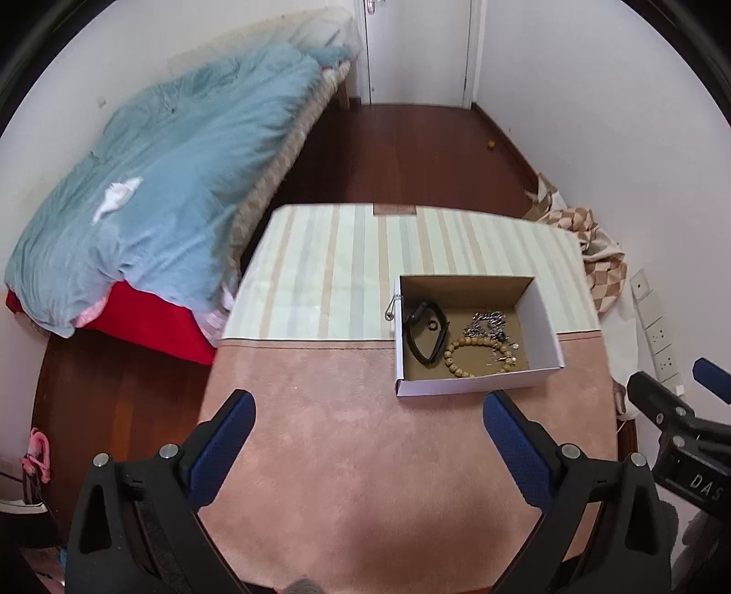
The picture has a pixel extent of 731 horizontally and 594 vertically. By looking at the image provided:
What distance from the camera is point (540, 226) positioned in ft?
1.45

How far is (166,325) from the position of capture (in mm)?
481

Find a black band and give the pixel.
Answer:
(425, 336)

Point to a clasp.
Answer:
[389, 315]

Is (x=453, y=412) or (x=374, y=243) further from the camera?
(x=374, y=243)

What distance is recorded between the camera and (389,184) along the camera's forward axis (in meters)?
1.24

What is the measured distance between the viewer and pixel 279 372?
1.080ft

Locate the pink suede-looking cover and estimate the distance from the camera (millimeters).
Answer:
(366,457), 274 millimeters

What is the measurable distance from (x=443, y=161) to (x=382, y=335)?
1366 millimetres

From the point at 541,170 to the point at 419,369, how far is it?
1.39 meters

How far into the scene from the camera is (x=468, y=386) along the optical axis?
0.882 ft

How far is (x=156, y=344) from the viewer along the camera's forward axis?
0.58 m

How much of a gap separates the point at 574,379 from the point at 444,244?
0.28 meters

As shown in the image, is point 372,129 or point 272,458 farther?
point 372,129

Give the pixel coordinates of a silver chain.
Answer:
(489, 320)

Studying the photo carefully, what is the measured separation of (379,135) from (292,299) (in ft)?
5.22

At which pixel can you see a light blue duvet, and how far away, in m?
(160, 192), 0.326 m

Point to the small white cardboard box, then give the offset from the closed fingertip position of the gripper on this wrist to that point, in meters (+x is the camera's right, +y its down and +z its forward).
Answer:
(475,386), offset (0.115, 0.047, 0.143)

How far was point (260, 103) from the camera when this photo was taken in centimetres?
56.3

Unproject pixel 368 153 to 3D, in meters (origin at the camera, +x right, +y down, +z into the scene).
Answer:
(0.010, -0.882, 1.404)

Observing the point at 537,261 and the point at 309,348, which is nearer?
the point at 309,348

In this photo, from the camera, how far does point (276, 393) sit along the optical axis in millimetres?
315

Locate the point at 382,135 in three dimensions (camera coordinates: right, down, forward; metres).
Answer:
(0.098, -1.104, 1.527)
